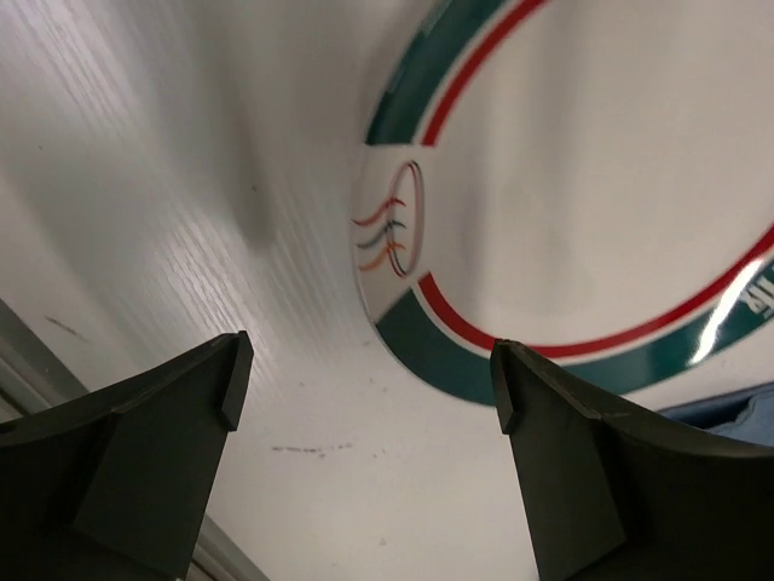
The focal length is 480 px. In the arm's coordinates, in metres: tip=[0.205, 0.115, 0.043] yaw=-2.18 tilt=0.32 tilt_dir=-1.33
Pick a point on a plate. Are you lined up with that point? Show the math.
Plate: pixel (581, 182)
Where the gripper would land: (350, 280)
Gap right in the picture ≈ 0.083 m
Gap up in the picture ≈ 0.035 m
Picture right, in the arm's axes = (cos(yaw), sin(yaw)) = (cos(-2.18), sin(-2.18)) = (-0.572, -0.820)
Picture up, in the arm's axes = (-sin(yaw), cos(yaw)) = (0.820, -0.572)
Move = gap right · picture right + gap up · picture up = 0.083 · (-0.572, -0.820) + 0.035 · (0.820, -0.572) = (-0.019, -0.088) m
Target = tip + move = (0.205, 0.115) + (-0.019, -0.088) = (0.186, 0.027) m
Distance to move = √((-0.019)² + (-0.088)²) = 0.090 m
Lined up (within 0.02 m)? 0.090 ≥ 0.02, so no
